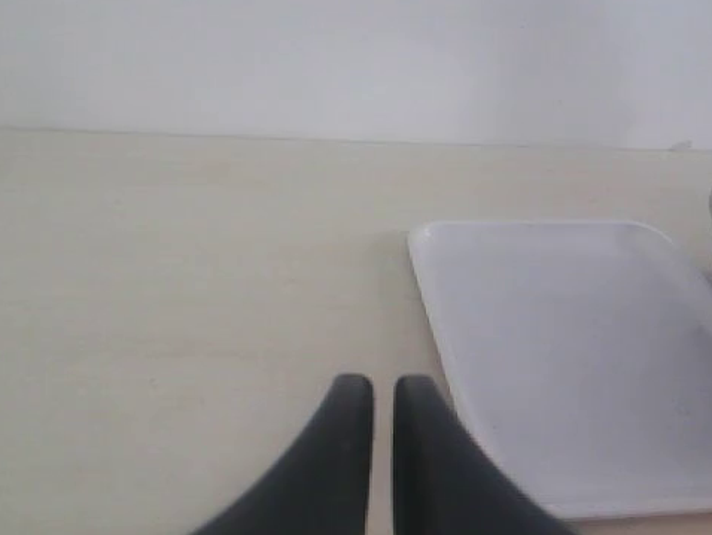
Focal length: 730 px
**From where the camera stands, is pixel column 322, row 172 or the tray @ column 593, row 350 closer?**
tray @ column 593, row 350

**Now determine: pixel column 604, row 468 or pixel column 458, row 318, which is farther from the camera?**
pixel column 458, row 318

**Looking at this photo, is pixel column 63, row 97 or pixel column 571, row 367 farther from where the picture was taken?**
pixel column 63, row 97

**Tell me how far into the scene pixel column 209, row 423 sits, measured from the camera. Use m. Round it.**
0.36

**Quick one: depth of pixel column 459, row 72? Use m. Round it.**
0.63

**What is the distance between the tray @ column 593, row 350 and pixel column 209, row 423, measured point to point? Use m. Round it.**
0.22

